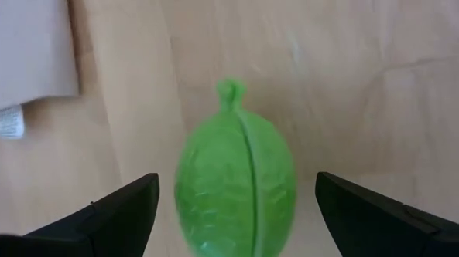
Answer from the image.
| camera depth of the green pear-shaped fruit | 3 in |
